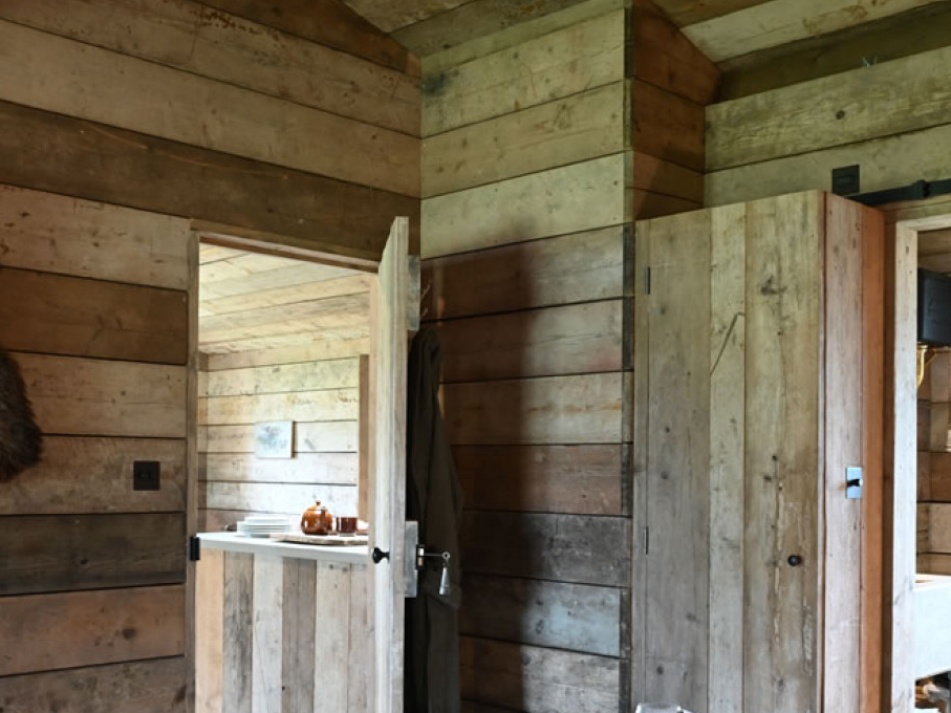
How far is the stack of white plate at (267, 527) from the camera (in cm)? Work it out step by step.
Endpoints: (235, 524), (292, 527)
Physical size: about 23.3 cm
Size in the image = sqrt((292 - 235)^2 + (527 - 524)^2) = 57 px
Focal length: about 1140 px
Distance from the camera = focal length * physical size / size in the image = 1140 * 23.3 / 57 = 466.0 cm
